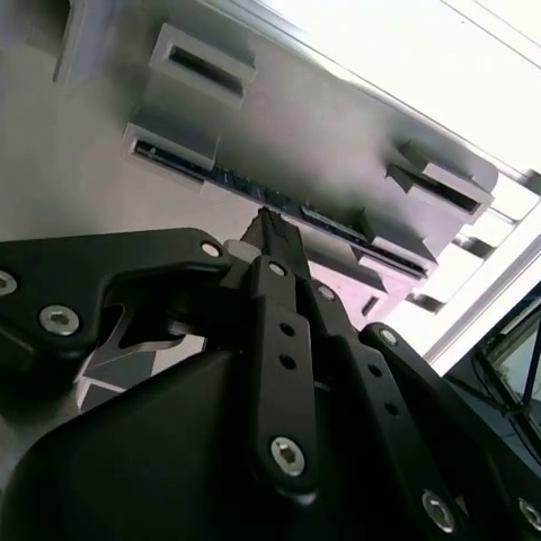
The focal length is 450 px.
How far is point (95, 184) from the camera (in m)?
0.201
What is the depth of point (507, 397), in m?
1.082
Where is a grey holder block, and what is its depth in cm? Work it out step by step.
Location: (186, 59)
Opposite edges: (156, 44), (245, 88)
Size in pixels = √((245 - 156)² + (88 - 44)²) = 99 px
True size ≈ 3.5 cm
Distance = focal length · true size / size in pixels = 450 · 3.5 / 99 = 15.9 cm
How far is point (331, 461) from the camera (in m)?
0.078
